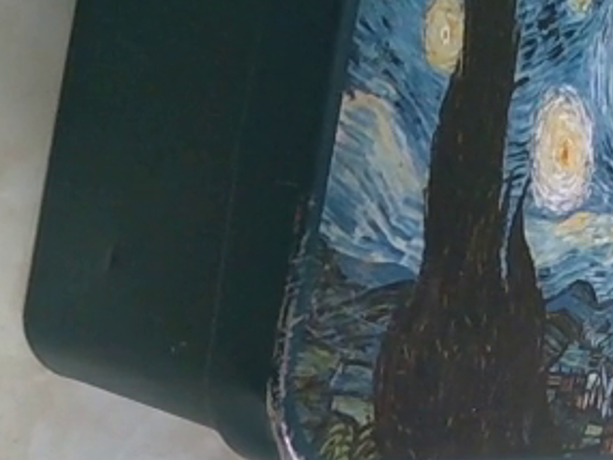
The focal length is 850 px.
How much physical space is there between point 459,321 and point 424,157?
0.028 m

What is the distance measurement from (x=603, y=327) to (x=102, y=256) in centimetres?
10.1

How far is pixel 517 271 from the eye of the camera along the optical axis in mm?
148

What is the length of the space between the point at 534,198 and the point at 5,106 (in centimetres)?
9.6

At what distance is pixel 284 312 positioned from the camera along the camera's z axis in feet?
0.369

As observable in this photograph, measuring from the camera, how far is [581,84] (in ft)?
0.519

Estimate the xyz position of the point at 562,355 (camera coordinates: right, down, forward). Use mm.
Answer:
(51, 25, 162)

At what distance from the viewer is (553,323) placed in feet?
0.518

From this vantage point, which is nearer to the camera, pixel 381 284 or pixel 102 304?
pixel 381 284

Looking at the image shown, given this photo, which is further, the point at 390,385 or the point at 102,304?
the point at 102,304

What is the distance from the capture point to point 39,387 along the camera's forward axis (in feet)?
0.557

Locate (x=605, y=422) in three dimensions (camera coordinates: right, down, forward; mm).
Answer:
(66, 42, 178)

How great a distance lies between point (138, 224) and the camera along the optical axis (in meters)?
0.142

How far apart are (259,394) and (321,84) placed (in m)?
0.042

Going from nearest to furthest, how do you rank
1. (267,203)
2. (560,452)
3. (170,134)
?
(267,203)
(170,134)
(560,452)

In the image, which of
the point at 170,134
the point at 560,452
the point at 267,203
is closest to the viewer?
the point at 267,203

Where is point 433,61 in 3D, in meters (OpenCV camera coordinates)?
(0.019, -0.025, 0.128)

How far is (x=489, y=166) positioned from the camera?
0.458 ft

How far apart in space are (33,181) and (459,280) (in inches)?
3.27

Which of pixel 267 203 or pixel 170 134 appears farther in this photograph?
pixel 170 134

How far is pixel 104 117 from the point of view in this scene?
15.6 centimetres

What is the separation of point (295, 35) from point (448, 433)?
6.7 cm

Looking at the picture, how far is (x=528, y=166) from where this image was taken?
0.147 m
